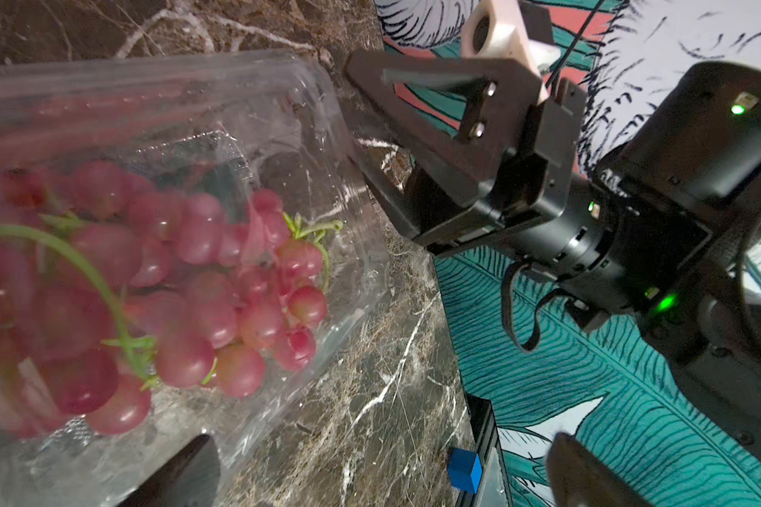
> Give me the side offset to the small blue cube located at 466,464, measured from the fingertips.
10.6 centimeters to the right
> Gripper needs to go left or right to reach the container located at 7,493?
left
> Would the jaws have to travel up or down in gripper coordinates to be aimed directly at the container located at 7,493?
down
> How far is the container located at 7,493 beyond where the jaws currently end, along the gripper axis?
1.0 centimeters
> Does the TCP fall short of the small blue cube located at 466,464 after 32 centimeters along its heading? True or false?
false
